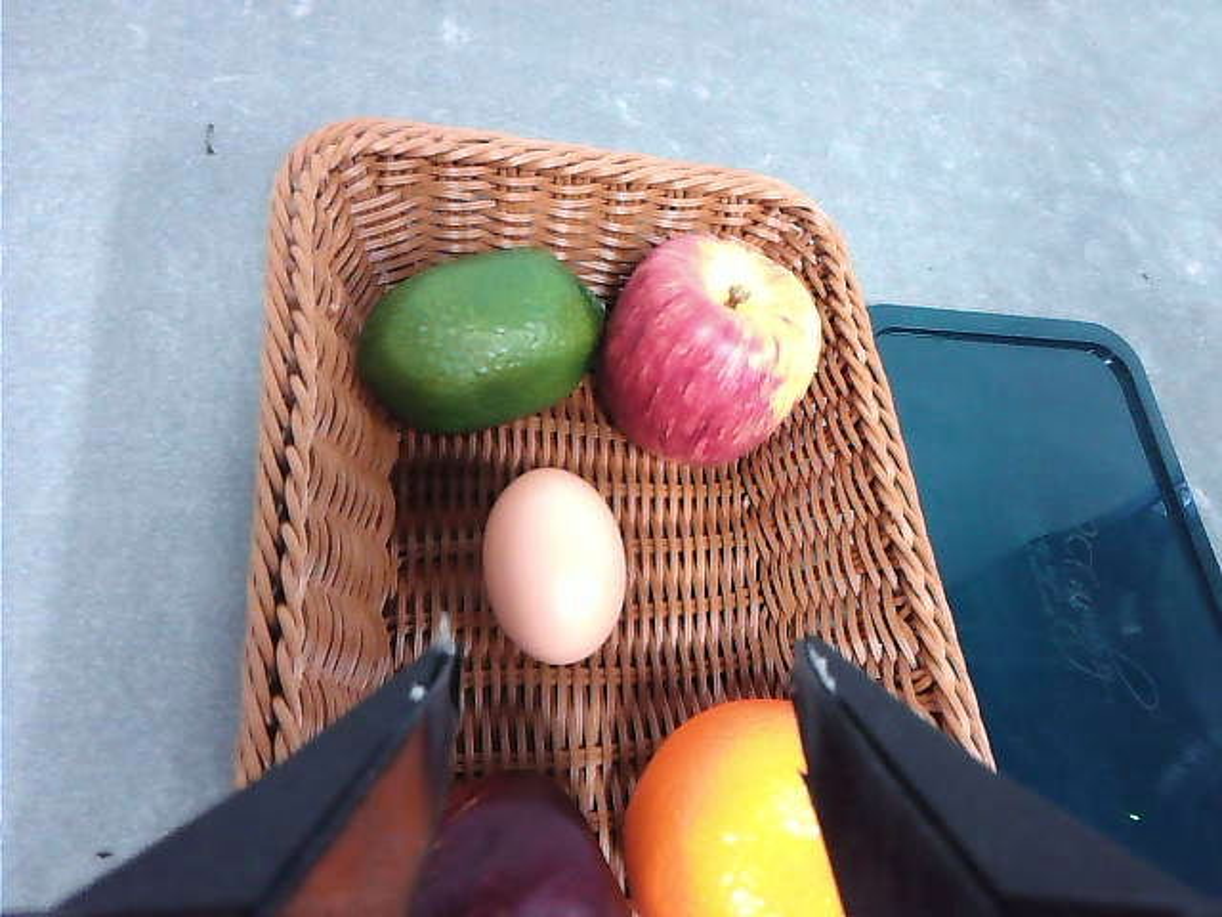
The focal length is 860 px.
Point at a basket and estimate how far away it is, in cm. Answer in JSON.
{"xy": [787, 543], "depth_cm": 30.8}
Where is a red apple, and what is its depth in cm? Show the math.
Position in the image: (711, 344)
Endpoints: (658, 452), (757, 253)
Size in the image = √((757 − 658)² + (452 − 253)²) = 222 px
Actual size ≈ 7.5 cm
Depth = focal length × actual size ÷ size in the image = 860 × 7.5 ÷ 222 = 29.1 cm
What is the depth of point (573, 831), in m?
0.205
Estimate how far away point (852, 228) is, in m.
0.428
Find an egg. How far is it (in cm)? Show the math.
Position in the image: (554, 545)
Endpoints: (554, 469), (554, 663)
Size in the image = 663 − 469 = 194 px
Actual size ≈ 5.9 cm
Depth = focal length × actual size ÷ size in the image = 860 × 5.9 ÷ 194 = 26.2 cm
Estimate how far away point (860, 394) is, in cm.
29.6
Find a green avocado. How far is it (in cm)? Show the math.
Position in the image: (482, 339)
Endpoints: (366, 378), (598, 301)
Size in the image = √((598 − 366)² + (378 − 301)²) = 244 px
Actual size ≈ 8.0 cm
Depth = focal length × actual size ÷ size in the image = 860 × 8.0 ÷ 244 = 28.2 cm
